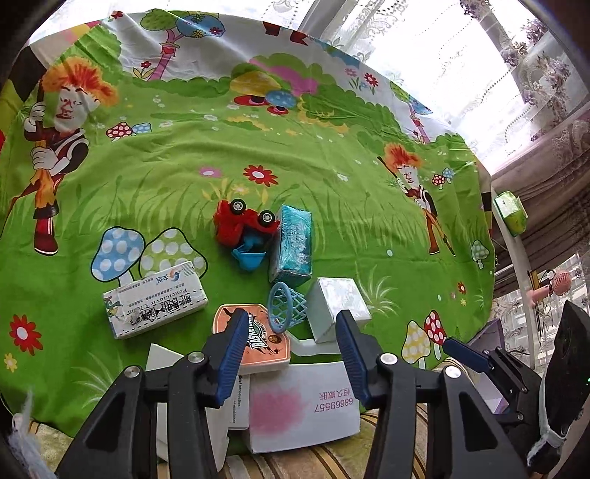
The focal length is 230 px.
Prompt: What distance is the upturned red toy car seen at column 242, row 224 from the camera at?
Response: Close to 17.9 cm.

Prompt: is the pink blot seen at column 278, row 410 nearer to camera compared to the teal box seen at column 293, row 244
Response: Yes.

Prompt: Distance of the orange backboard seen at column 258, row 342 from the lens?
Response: Its depth is about 13.6 cm.

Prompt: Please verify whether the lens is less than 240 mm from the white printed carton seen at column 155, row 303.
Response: Yes.

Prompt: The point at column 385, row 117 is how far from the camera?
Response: It's roughly 42.0 cm from the lens.

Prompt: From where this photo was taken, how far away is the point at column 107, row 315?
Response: The camera is 12.4 cm from the point at column 107, row 315.

